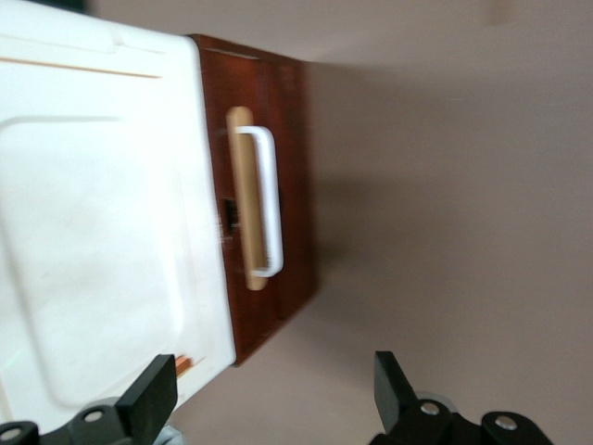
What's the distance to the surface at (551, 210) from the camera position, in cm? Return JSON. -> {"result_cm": 37.9}
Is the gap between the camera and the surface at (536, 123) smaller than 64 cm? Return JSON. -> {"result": true}
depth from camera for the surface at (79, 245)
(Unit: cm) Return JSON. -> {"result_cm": 24.9}
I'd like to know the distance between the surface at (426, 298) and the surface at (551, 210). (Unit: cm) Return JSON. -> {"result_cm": 17.9}
